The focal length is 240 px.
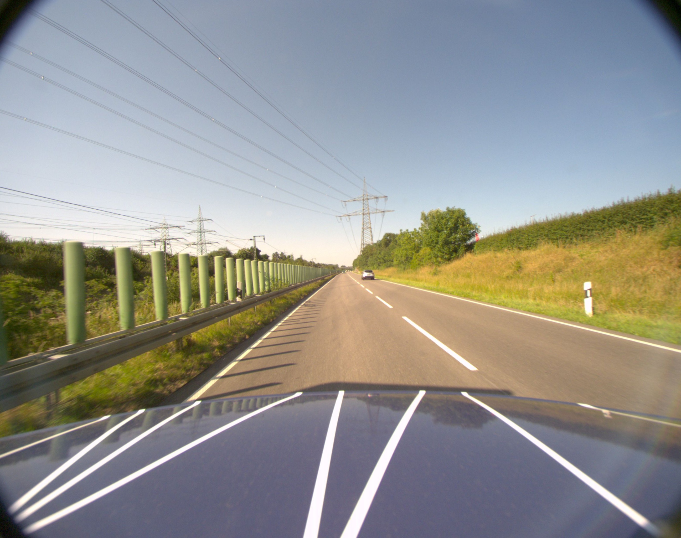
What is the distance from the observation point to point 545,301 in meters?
9.68

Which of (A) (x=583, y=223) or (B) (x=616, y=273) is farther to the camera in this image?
(A) (x=583, y=223)

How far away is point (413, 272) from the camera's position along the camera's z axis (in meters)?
34.9

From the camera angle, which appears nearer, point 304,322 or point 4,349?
point 4,349

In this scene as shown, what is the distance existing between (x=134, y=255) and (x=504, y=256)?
54.6 meters

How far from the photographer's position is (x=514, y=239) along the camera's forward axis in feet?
64.7

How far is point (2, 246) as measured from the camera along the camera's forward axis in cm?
2655

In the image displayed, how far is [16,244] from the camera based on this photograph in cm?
2992

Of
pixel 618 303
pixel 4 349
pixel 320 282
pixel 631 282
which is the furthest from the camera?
pixel 320 282

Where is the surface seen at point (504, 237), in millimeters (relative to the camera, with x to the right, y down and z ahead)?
(14752, -3144, 21698)

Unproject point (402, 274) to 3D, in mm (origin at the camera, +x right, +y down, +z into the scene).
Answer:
(9905, 412, 39319)

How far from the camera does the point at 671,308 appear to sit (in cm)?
638

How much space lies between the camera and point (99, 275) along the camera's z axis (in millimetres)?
30024

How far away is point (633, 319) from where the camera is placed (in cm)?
667

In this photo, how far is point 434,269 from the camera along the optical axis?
2654 centimetres

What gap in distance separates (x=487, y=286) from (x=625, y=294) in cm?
726

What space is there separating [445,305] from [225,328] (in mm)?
8401

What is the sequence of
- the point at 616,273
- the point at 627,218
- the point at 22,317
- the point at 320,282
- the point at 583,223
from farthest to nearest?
the point at 320,282 > the point at 583,223 > the point at 627,218 > the point at 616,273 > the point at 22,317

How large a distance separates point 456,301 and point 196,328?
34.2 ft

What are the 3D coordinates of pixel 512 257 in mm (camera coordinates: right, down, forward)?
(12498, -1062, 17514)

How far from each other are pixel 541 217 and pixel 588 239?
5.41 meters

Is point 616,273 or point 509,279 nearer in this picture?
point 616,273

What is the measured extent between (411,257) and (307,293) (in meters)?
28.0
